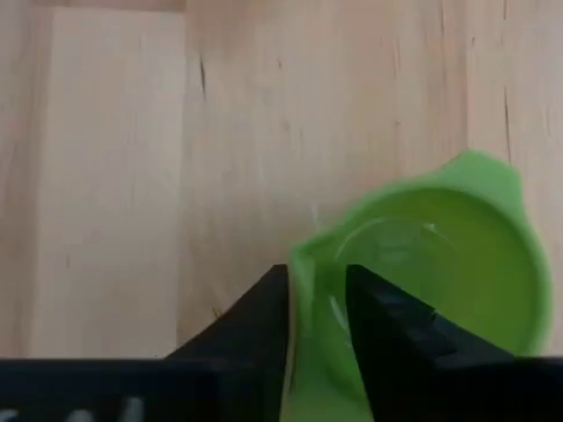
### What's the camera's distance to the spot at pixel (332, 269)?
0.114 m

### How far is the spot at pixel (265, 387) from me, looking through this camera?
0.062 m

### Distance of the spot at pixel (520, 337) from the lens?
0.112 m

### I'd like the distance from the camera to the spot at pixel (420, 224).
0.116 m

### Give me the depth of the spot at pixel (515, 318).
0.113 m

